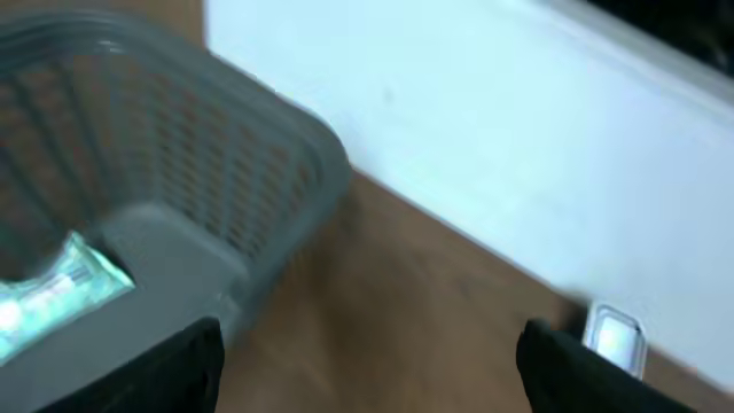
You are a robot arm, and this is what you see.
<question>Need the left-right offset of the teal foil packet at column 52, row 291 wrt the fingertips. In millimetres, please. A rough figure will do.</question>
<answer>Maybe 327 millimeters left.</answer>
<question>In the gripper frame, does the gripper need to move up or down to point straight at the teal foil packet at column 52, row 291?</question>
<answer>It's down in the gripper's frame.</answer>
